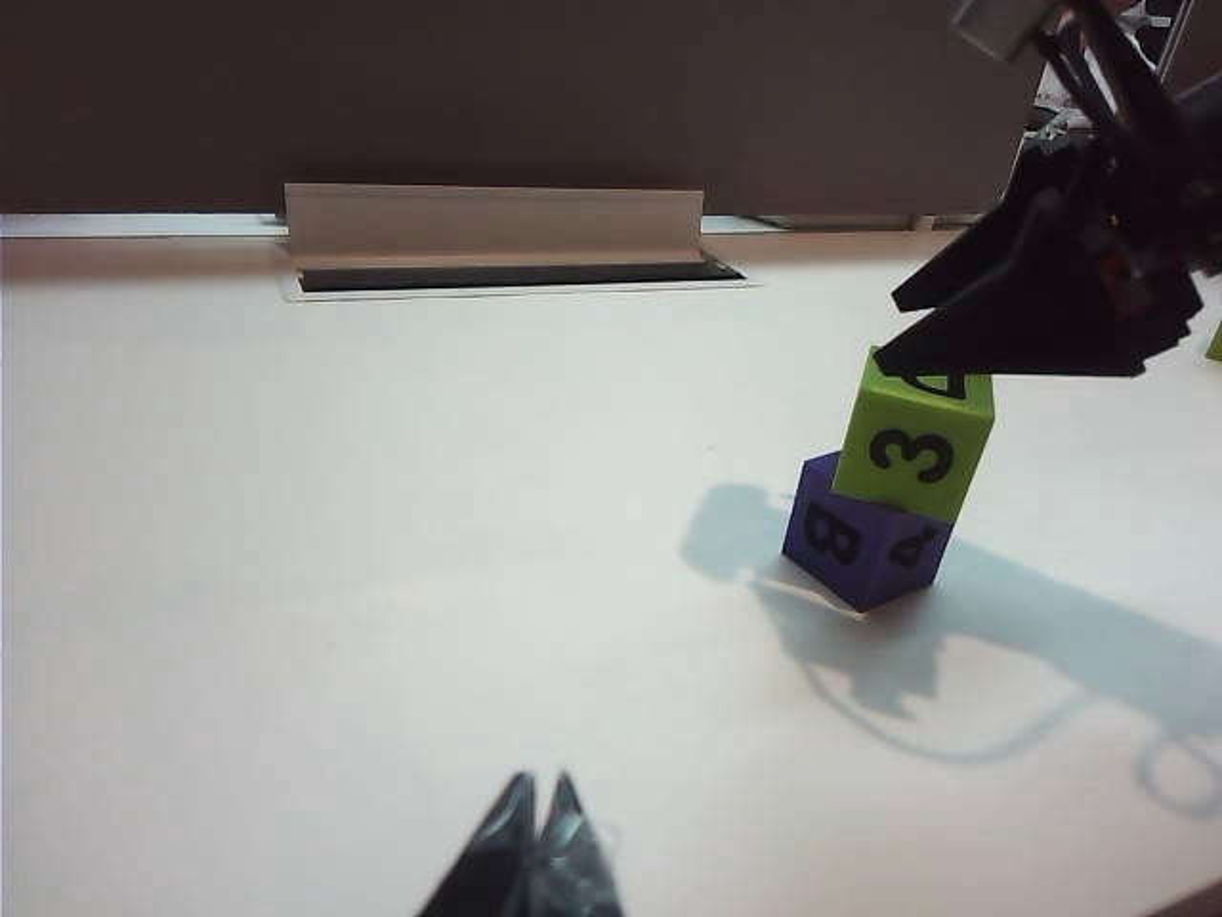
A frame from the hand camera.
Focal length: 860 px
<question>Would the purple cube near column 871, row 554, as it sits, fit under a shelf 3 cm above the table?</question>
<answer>nope</answer>
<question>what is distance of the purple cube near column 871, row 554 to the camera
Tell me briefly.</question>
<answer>About 36.3 cm from the camera.</answer>
